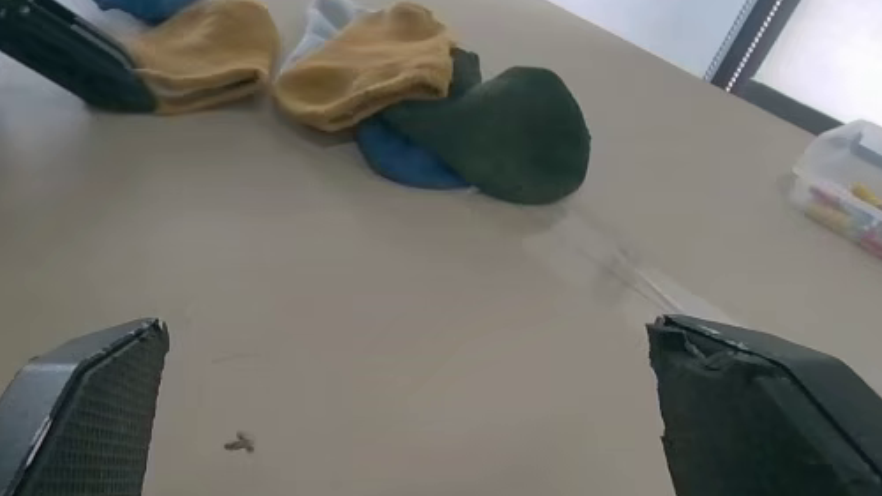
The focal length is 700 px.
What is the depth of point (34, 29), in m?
0.30
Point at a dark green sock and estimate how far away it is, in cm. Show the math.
Position in the image: (512, 135)
Endpoints: (474, 87), (510, 200)
Span in the image = √((510 - 474)² + (200 - 87)²) = 119 px
Physical span ≈ 6.3 cm
Depth = focal length × physical span / span in the image = 700 × 6.3 / 119 = 37.1 cm
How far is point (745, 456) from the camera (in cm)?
7.3
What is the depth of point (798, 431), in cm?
6.5
